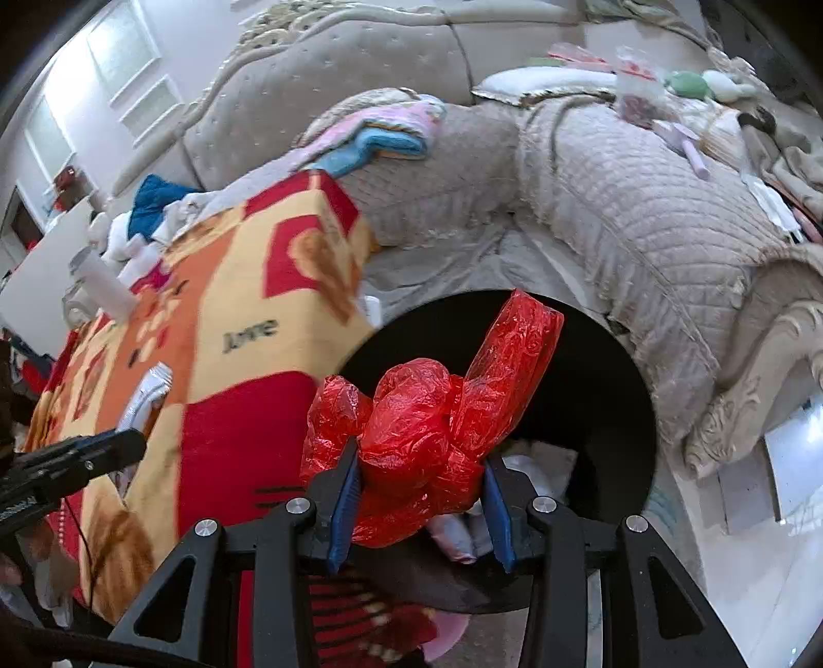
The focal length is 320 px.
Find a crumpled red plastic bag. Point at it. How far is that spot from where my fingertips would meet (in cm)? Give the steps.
Where the fingertips would meet: pixel (416, 452), depth: about 12.9 cm
Crumpled red plastic bag: pixel (427, 427), depth: about 9.7 cm
Forward = object depth - fingertip depth = 9.7 - 12.9 = -3.2 cm
Right of the fingertips: about 0.3 cm
Down from the fingertips: about -1.7 cm
Distance = sqrt(forward^2 + right^2 + down^2) = sqrt((-3.2)^2 + 0.3^2 + (-1.7)^2) = 3.6 cm
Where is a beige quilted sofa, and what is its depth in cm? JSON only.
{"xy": [618, 206], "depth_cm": 49.8}
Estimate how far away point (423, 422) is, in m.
0.098
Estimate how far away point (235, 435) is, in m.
0.180
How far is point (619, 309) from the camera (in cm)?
60.8
